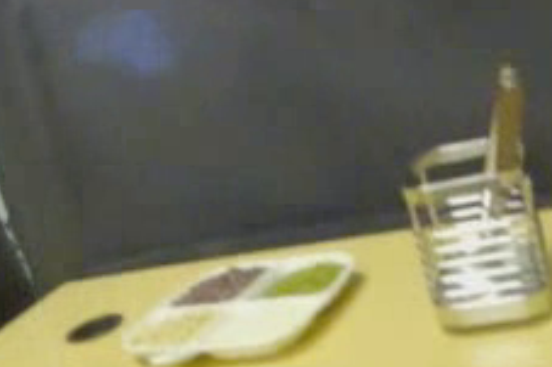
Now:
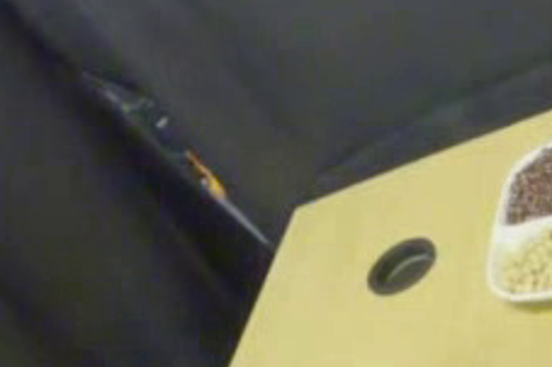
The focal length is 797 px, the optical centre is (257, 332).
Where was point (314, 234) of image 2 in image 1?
[62, 300]
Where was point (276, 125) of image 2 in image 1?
[73, 217]
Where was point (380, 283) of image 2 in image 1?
[75, 336]
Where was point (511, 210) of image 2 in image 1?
[176, 299]
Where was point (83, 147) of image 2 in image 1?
out of view
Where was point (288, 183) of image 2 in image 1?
[66, 263]
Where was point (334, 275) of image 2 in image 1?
[54, 327]
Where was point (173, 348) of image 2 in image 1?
out of view
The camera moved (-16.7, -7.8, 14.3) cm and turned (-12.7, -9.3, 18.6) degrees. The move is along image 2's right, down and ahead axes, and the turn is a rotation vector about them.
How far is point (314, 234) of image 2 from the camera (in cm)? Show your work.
Match in image 1: (62, 300)
Lens distortion: too large to triangulate
Depth by eye ≈ 72.9 cm
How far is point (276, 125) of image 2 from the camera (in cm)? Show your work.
Match in image 1: (73, 217)
Lens distortion: too large to triangulate
Depth by eye ≈ 82.3 cm
